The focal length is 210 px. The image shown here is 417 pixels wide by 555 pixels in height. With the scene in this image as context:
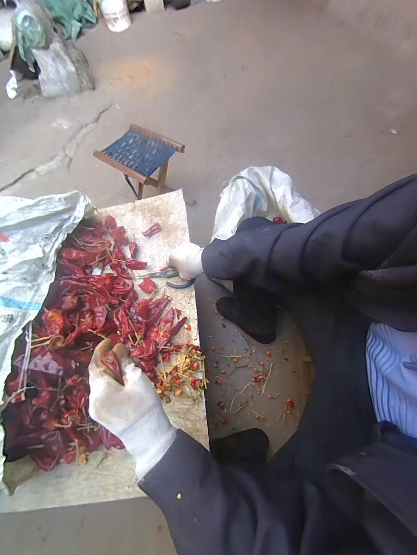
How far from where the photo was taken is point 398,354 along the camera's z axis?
260 mm

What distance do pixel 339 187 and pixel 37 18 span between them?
7.254 ft

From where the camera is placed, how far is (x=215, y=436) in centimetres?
69.4

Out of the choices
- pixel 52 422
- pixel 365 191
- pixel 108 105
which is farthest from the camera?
pixel 108 105

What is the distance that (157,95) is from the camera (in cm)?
167.7

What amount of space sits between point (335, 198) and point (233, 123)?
90.1 cm

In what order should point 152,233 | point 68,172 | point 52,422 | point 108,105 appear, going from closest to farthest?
point 52,422, point 152,233, point 68,172, point 108,105

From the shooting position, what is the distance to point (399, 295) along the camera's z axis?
0.235 m

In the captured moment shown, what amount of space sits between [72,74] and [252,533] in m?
2.591

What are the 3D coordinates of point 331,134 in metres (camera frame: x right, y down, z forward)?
(0.689, -0.805, 1.190)

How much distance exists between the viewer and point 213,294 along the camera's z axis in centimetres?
89.7

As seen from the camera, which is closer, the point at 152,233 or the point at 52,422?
the point at 52,422

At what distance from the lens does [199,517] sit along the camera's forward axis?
0.223 meters

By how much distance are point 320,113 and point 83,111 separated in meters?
1.673

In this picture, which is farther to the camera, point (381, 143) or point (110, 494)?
point (381, 143)

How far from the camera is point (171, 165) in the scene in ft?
4.076

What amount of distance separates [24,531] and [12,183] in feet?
5.545

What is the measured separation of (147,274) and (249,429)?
58.0 centimetres

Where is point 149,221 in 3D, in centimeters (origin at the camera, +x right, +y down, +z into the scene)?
(-19.5, -18.6, 70.4)

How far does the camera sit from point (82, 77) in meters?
1.698

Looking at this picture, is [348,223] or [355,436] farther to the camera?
[355,436]

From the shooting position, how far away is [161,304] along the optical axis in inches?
22.11

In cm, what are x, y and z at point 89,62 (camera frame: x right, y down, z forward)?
(-96.1, -173.6, 170.9)
